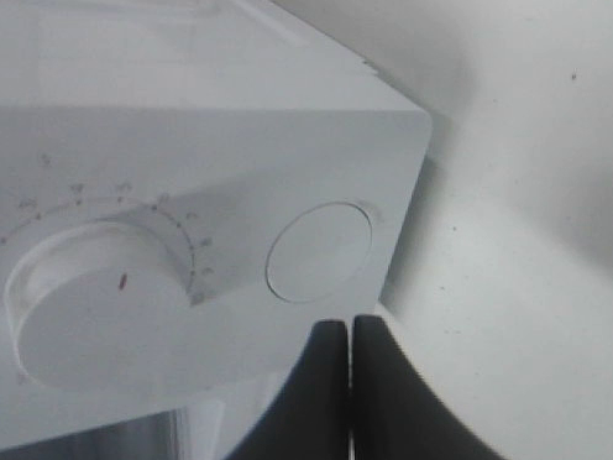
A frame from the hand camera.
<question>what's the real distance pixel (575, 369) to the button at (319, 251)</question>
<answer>I get 7.4 cm.</answer>
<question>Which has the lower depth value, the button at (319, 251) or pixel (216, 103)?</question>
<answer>Pixel (216, 103) is in front.</answer>
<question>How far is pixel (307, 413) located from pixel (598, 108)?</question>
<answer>11.0 cm</answer>
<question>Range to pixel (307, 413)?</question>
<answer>It's about 8.4 cm away.</answer>
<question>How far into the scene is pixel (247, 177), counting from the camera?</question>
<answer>About 15.4 cm from the camera.</answer>
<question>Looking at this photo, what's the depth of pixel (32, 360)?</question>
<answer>Depth: 13.7 cm.</answer>
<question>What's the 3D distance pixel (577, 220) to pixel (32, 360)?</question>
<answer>Best guess: 13.2 cm.</answer>
